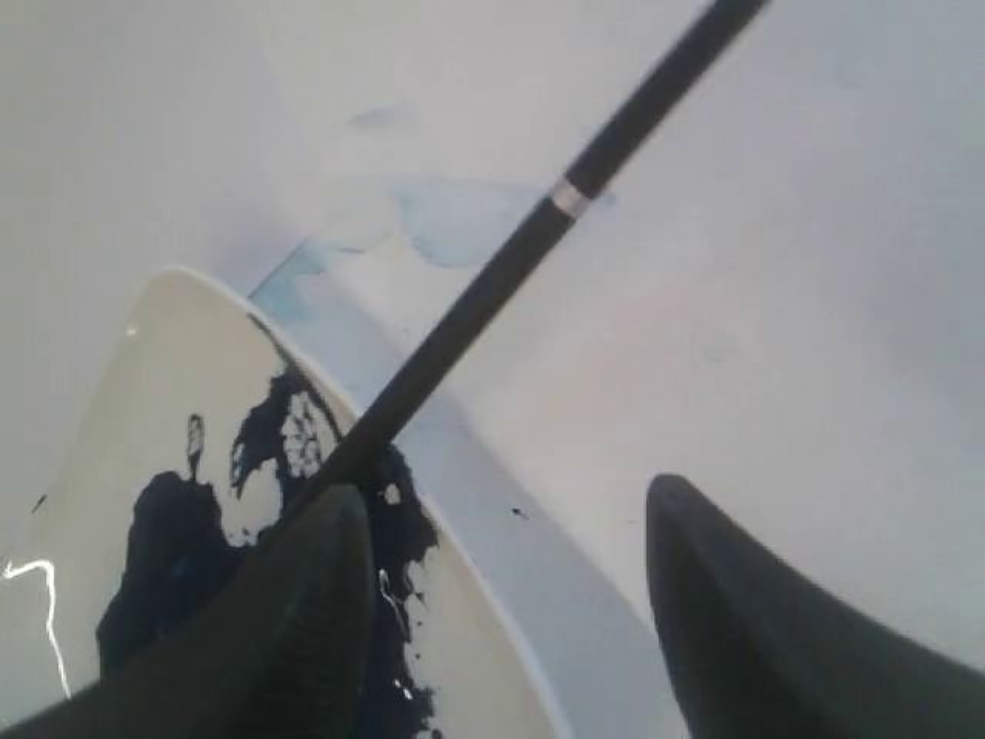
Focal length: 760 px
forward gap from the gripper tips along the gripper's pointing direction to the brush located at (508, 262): 114 millimeters.
